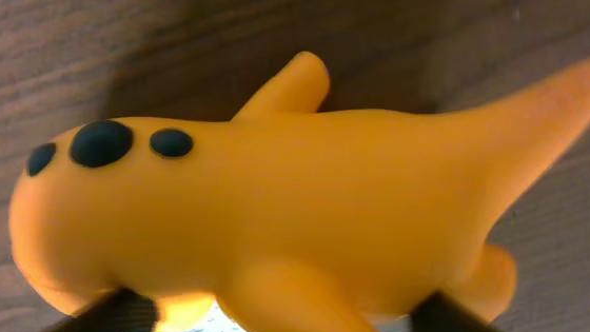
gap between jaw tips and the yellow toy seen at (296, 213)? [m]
The yellow toy seen at (296, 213) is 0.030 metres away.
